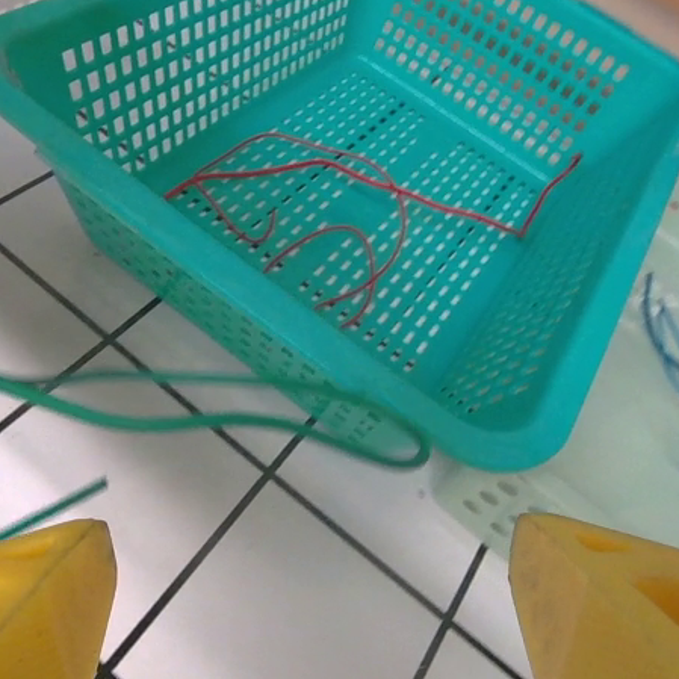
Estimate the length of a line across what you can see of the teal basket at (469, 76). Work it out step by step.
Real size ~ 27.2 cm
Edges: (25, 8), (633, 276)
Size in pixels = sqrt((633 - 25)**2 + (276 - 8)**2) = 664 px
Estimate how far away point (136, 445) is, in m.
0.26
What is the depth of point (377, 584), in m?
0.26
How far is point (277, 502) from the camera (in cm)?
26.5
